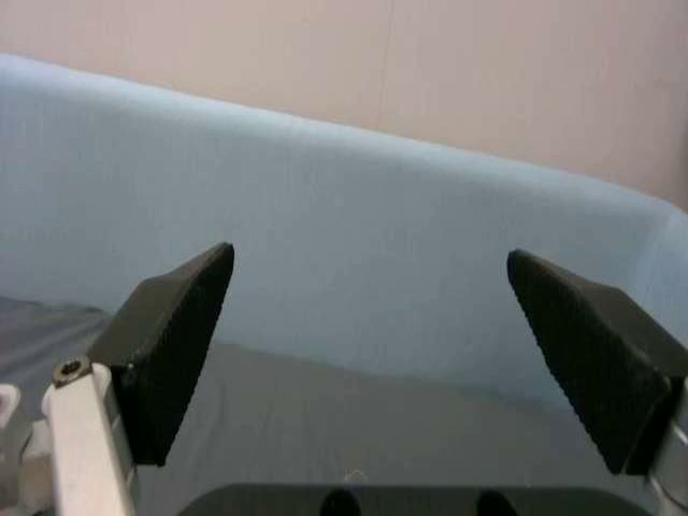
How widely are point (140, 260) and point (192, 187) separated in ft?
0.370

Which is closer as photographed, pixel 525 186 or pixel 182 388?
pixel 182 388

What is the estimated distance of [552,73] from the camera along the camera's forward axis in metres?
0.518

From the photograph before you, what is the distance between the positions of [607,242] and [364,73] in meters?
0.368

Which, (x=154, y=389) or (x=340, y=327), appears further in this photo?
(x=340, y=327)

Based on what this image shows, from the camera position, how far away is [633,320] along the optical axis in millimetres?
85

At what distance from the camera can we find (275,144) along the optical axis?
0.426 m

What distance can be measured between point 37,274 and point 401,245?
498mm

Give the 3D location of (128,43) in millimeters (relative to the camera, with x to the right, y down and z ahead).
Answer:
(-321, -245, 521)

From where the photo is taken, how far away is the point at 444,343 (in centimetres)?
48.0

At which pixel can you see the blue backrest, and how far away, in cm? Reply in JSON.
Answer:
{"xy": [355, 205], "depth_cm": 43.5}

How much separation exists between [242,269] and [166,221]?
10.6 centimetres

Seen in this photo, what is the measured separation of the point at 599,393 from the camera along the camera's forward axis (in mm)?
86

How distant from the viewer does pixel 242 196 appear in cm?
43.6

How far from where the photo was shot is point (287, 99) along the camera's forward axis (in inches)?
20.85

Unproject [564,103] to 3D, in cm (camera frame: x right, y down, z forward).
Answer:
(34.0, -17.8, 52.4)

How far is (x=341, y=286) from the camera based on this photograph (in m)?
0.464
